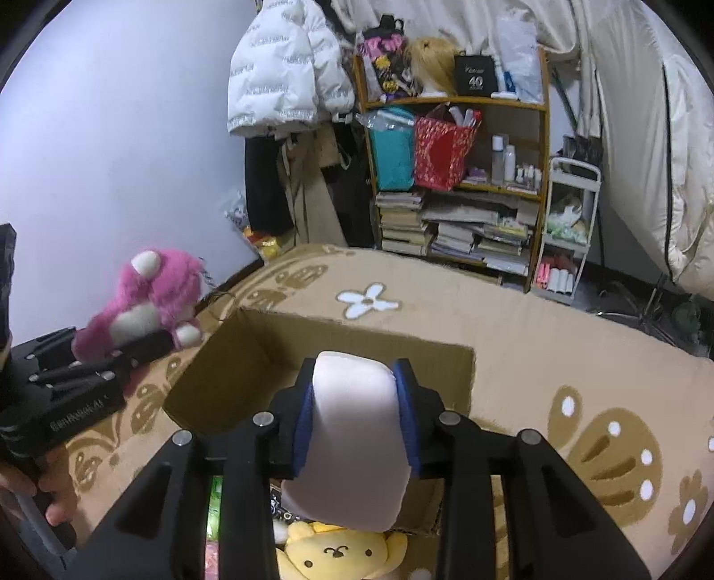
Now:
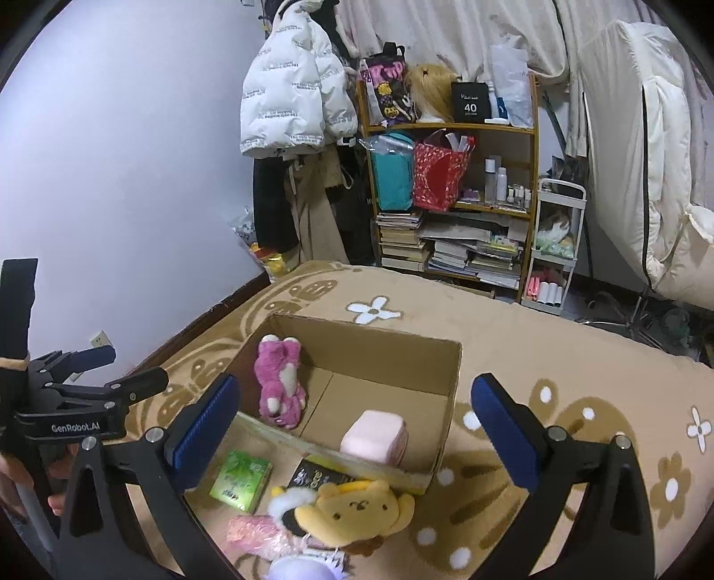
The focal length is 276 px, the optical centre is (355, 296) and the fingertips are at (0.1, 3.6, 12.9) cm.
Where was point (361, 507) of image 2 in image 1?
[338, 553]
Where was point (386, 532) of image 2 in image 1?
[370, 575]
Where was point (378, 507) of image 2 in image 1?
[360, 553]
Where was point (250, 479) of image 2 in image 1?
[217, 504]
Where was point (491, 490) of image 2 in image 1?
[500, 526]
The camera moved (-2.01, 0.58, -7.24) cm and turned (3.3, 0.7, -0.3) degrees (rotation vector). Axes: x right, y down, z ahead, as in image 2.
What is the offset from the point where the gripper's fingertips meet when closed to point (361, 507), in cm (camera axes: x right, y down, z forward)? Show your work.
In image 1: (338, 553)
Lens distortion: too large to triangulate
Depth by eye ≈ 19.8 cm
Right of the camera ≈ 0.5 cm
Down from the camera ≈ 19.3 cm
From the fingertips = (right, down, depth) - fingertips = (0.5, 19.3, 19.8) - (0.1, 3.6, 12.9) = (0.4, 15.7, 6.9) cm
Between the fingers? no
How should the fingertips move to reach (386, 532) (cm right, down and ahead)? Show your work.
In image 1: (370, 575)
Lens distortion: too large to triangulate
Depth by eye ≈ 19.1 cm
Right of the camera ≈ 2.9 cm
Down from the camera ≈ 22.8 cm
From the fingertips = (right, down, depth) - fingertips = (2.9, 22.8, 19.1) - (0.1, 3.6, 12.9) = (2.8, 19.2, 6.2) cm
Between the fingers? no
